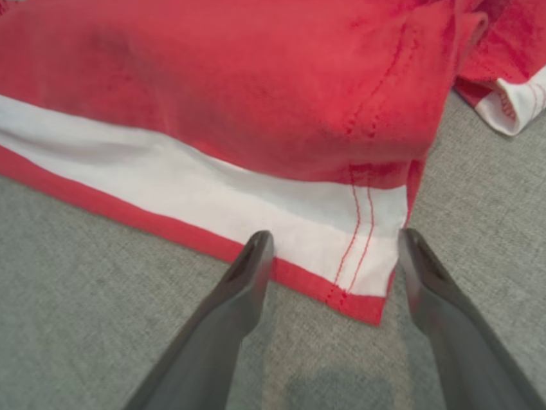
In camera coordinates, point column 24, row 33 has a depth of 13.1 centimetres.
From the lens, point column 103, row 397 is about 11.0 centimetres away.
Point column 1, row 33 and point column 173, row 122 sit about 8.2 centimetres from each other.
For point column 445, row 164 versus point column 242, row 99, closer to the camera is point column 242, row 99.
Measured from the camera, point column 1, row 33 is 13.7 centimetres away.
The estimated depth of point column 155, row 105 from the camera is 12.0 centimetres.
